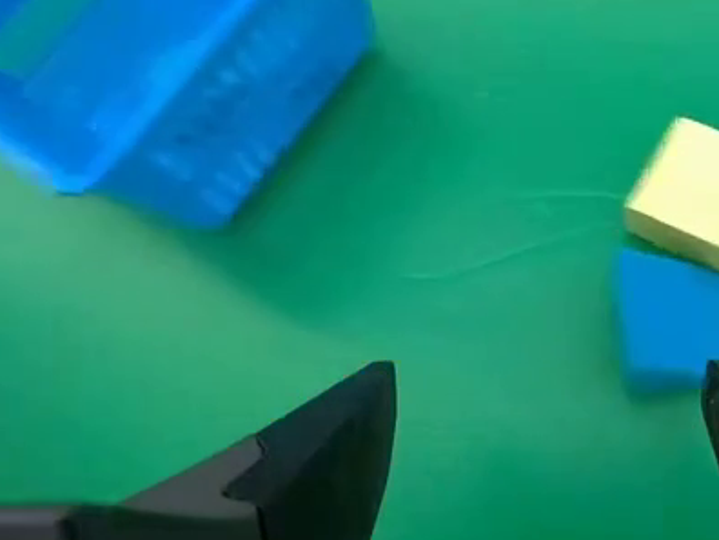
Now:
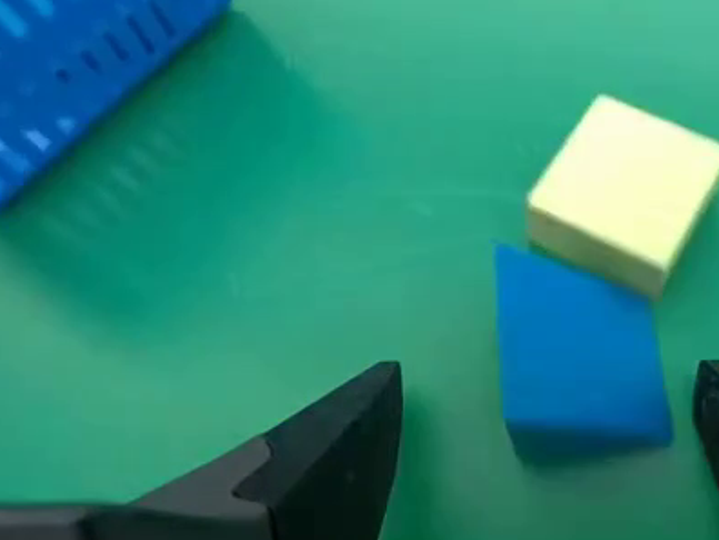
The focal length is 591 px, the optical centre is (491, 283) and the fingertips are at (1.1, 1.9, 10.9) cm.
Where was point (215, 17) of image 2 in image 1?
[360, 57]
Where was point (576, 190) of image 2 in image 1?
[665, 196]
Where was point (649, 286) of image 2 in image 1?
out of view
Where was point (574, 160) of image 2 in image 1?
[662, 172]
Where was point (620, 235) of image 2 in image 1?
[699, 230]
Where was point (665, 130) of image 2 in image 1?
out of view
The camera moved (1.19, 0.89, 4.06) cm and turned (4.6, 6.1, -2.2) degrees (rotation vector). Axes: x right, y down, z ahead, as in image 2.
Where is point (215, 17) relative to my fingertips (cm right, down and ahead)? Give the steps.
In image 1: (360, 57)
Lens distortion: small
Without the rotation = (360, 57) rotated by (-4.6, -6.1, 2.2) degrees = (305, 98)
Shift in x = 305 - 215 = 90 px
Pixels from centre = 305 - 491 = -186 px
Depth = (focal length * move right - pixels from centre * move ahead) / shift = (591 * 1.19 - (-186) * 4.06) / 90 = (703.29 - (-755.16)) / 90 = 1458.45 / 90 = 16.2 cm
Right of the camera: about -7.7 cm
Down from the camera: about -7.4 cm
Offset = (right, down, depth) - fingertips = (-7.7, -7.4, 16.2) - (1.1, 1.9, 10.9) = (-8.8, -9.3, 5.3) cm
Between the fingers? no
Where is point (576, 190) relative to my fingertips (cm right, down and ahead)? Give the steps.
In image 1: (665, 196)
Lens distortion: small
Without the rotation = (665, 196) rotated by (-4.6, -6.1, 2.2) degrees = (600, 251)
Shift in y = 251 - 190 = 61 px
Pixels from centre = 251 - 283 = -32 px
Depth = (focal length * move down - pixels from centre * move ahead) / shift = (591 * 0.89 - (-32) * 4.06) / 61 = (525.99 - (-129.92)) / 61 = 655.91 / 61 = 10.8 cm
Right of the camera = (x - centre x) * depth / focal length = (576 - 491) * 10.8 / 591 = 1.6 cm
Down from the camera = (y - centre y) * depth / focal length = (190 - 283) * 10.8 / 591 = -1.7 cm
Offset = (right, down, depth) - fingertips = (1.6, -1.7, 10.8) - (1.1, 1.9, 10.9) = (0.5, -3.6, -0.1) cm
Between the fingers? no
